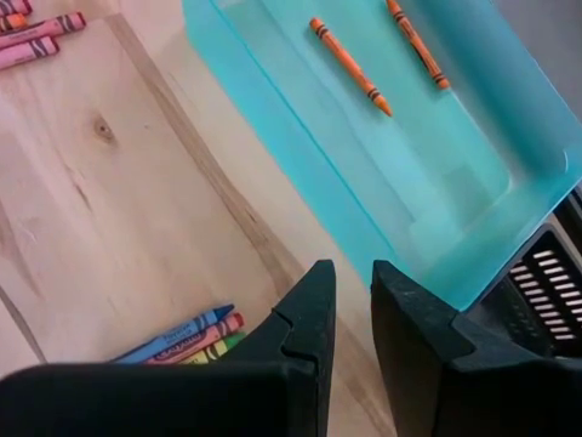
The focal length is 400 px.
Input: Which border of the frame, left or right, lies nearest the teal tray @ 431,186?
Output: Right
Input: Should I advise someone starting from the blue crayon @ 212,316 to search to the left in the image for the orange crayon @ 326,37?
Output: No
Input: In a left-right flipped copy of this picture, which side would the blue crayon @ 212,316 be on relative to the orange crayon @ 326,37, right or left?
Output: Right
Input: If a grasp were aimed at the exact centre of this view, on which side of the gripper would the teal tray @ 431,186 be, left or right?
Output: Right
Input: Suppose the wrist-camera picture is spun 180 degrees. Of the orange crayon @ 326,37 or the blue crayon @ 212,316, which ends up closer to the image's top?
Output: The blue crayon
